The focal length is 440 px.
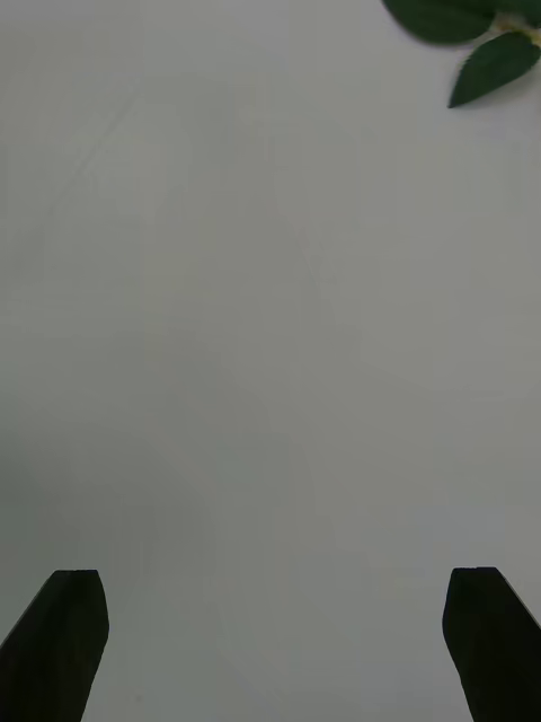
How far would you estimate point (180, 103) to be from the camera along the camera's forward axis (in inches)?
11.16

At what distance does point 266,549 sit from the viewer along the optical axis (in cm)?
24.1

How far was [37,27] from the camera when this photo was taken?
0.304 meters

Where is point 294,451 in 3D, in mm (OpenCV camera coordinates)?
(17, 50, 246)

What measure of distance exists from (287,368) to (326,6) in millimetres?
235

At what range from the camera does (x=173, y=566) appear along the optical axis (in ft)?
0.806

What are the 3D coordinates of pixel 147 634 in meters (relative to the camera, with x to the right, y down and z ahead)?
(-0.065, 0.150, 0.242)

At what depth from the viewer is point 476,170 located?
0.255 metres

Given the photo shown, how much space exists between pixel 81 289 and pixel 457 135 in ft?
0.802

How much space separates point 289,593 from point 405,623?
0.062m

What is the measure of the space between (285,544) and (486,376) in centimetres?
14.2

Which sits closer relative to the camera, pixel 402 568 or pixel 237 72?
pixel 402 568

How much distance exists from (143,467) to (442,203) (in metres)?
0.231

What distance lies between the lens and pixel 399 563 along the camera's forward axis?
0.764ft

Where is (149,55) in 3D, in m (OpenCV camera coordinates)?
(-0.077, -0.204, 0.291)

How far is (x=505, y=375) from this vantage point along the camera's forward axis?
239 millimetres

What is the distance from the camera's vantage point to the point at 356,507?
0.239 m

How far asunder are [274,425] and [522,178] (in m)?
0.201

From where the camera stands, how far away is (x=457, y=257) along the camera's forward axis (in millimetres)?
250
